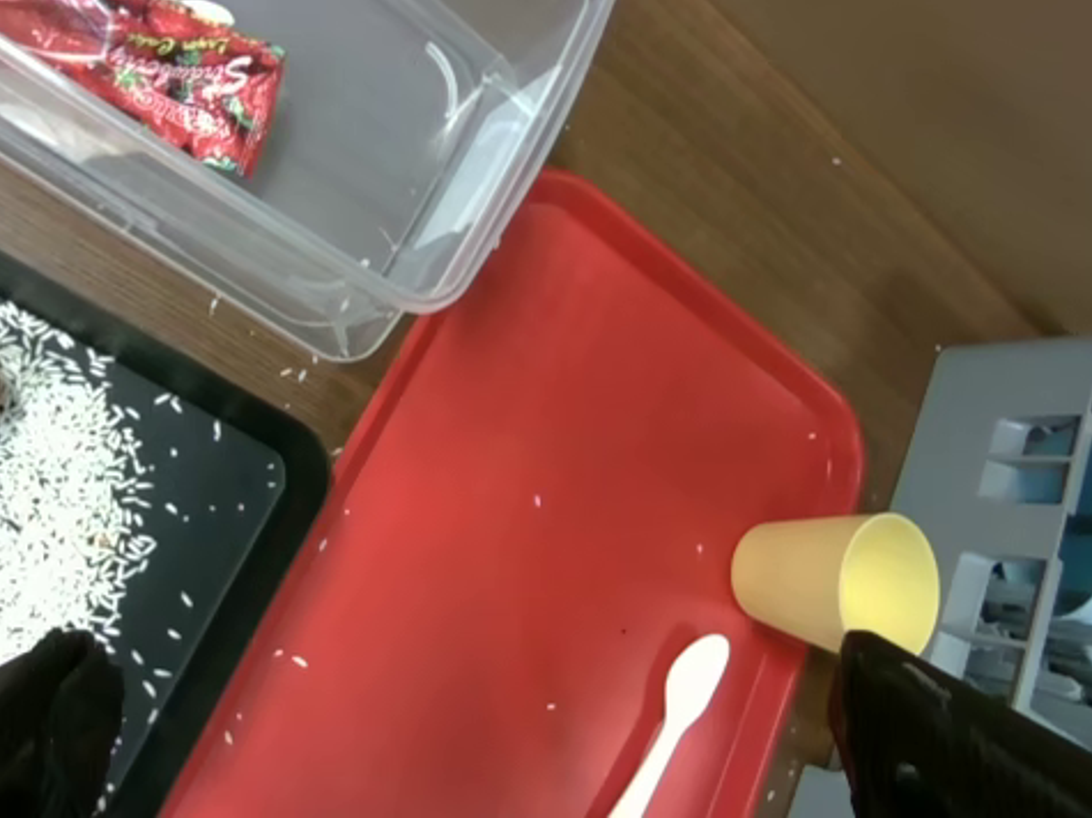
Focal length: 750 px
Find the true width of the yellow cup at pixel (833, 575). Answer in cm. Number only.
6.6

